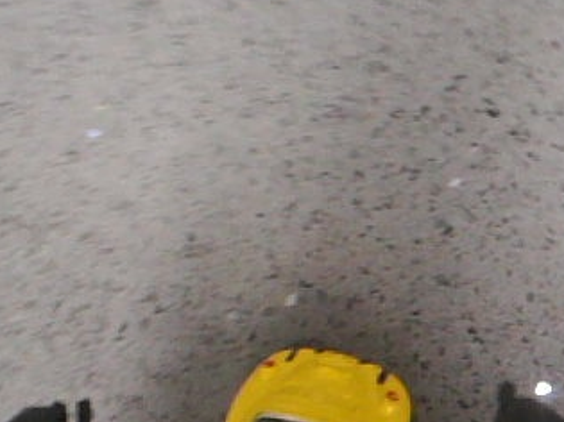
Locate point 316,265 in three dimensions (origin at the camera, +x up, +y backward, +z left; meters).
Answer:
(-0.015, -0.243, -0.009)

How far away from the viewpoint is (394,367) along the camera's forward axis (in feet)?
0.763

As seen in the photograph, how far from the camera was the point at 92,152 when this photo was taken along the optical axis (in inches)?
10.59

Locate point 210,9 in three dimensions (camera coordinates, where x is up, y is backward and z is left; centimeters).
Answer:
(6.0, -26.4, 2.1)

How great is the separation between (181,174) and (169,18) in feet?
0.158

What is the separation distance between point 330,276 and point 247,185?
0.118 ft

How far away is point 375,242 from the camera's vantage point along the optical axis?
0.784 feet

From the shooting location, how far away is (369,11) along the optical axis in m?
0.249

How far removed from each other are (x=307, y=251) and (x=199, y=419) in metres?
0.057

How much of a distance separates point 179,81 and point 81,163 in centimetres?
4.0

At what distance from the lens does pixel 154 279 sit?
0.841 ft

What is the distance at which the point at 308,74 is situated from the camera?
252mm

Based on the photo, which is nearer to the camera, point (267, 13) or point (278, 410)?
point (278, 410)

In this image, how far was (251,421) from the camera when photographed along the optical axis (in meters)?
0.209

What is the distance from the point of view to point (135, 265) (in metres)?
0.259

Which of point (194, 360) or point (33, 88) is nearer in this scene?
point (194, 360)

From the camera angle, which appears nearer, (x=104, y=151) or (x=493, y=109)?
(x=493, y=109)

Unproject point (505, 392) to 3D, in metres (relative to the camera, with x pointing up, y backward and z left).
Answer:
(-0.046, -0.223, -0.057)

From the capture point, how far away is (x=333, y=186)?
0.803ft

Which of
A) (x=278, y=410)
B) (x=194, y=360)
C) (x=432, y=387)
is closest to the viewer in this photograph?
(x=278, y=410)

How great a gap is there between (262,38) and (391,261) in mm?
76

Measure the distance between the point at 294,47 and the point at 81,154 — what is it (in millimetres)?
73

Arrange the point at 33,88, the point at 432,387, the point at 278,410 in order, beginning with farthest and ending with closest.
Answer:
the point at 33,88, the point at 432,387, the point at 278,410
